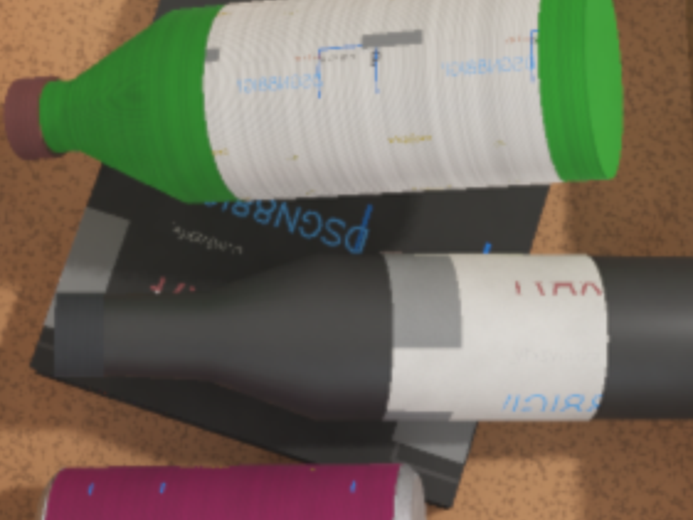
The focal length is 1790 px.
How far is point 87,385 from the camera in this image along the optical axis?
666 mm

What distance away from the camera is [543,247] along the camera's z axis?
70.9 centimetres

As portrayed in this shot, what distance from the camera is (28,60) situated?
710mm

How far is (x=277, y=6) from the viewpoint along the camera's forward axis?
59.9 cm

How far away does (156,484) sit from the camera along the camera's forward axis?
2.070ft

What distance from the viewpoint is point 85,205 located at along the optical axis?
701mm

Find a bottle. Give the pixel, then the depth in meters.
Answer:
(348,92), 0.573 meters

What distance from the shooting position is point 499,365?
622mm
